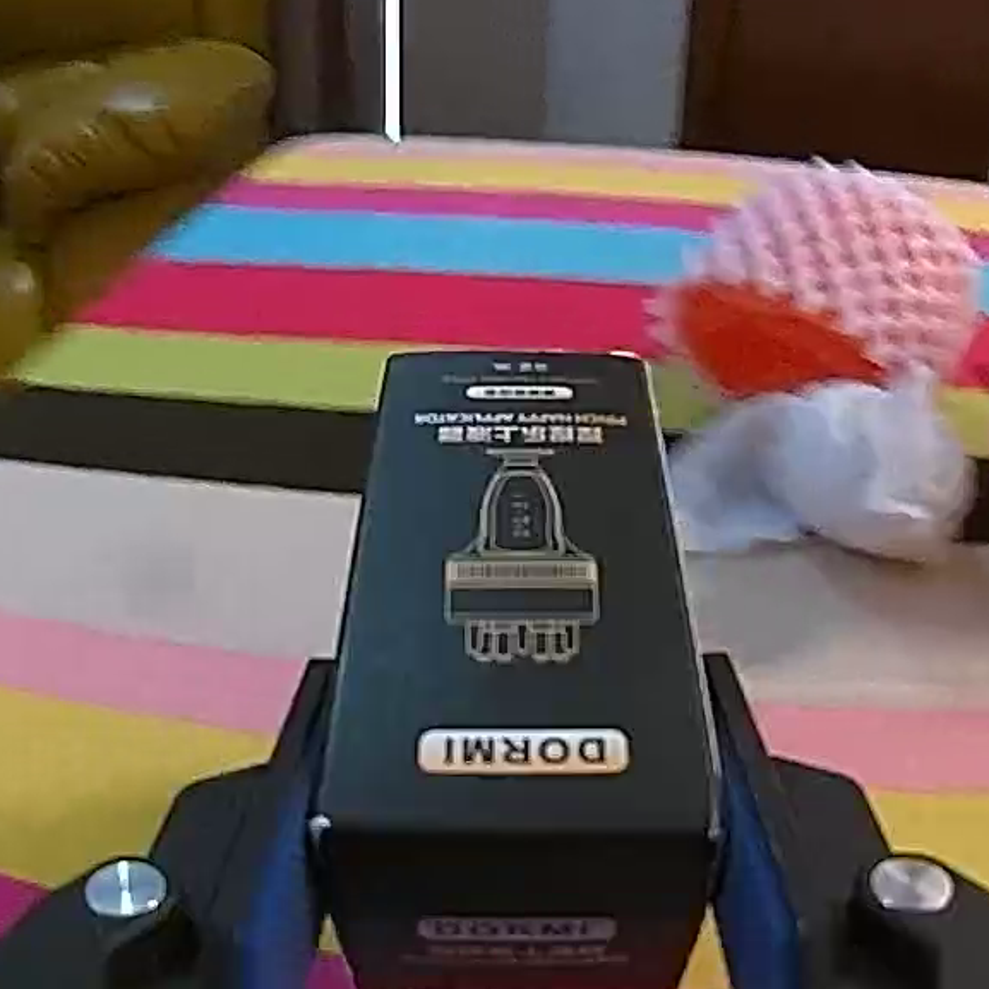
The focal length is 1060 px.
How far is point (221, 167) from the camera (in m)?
1.013
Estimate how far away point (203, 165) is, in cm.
96.9
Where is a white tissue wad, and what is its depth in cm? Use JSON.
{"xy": [863, 467], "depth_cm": 22.4}
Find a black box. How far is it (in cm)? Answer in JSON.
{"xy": [520, 744], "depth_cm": 9.9}
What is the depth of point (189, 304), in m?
0.370
